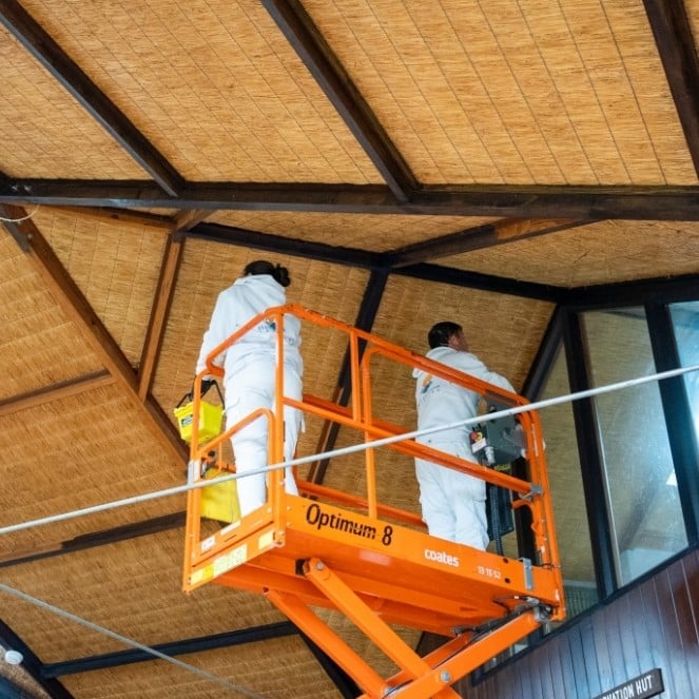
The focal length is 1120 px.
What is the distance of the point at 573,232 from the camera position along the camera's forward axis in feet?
22.8

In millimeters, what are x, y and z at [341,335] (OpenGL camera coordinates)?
(-63, 103, -8375)

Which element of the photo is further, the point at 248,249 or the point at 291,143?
the point at 248,249

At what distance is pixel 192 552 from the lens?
19.6ft

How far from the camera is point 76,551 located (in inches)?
399

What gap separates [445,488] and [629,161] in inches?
90.1

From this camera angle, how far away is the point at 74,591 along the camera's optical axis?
10422 millimetres

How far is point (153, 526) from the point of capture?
965cm

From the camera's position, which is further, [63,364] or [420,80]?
[63,364]

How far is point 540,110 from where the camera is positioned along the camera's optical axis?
532 cm

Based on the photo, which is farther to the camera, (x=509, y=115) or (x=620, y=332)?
(x=620, y=332)

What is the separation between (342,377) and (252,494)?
9.25ft

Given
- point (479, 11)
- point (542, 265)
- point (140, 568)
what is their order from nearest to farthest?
point (479, 11) → point (542, 265) → point (140, 568)

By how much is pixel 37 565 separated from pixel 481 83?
6.99 m

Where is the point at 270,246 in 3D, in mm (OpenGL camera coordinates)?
(-553, 723, -7816)

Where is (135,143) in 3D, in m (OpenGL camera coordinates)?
(-1.25, 1.20, -6.52)

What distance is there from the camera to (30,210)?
7773mm

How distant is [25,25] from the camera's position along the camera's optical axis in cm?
566

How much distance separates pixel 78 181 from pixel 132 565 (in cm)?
410

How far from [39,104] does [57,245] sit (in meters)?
1.74

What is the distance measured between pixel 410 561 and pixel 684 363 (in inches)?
99.8

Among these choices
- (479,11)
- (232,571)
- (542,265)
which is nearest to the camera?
(479,11)

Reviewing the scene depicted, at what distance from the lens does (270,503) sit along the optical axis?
5.39m
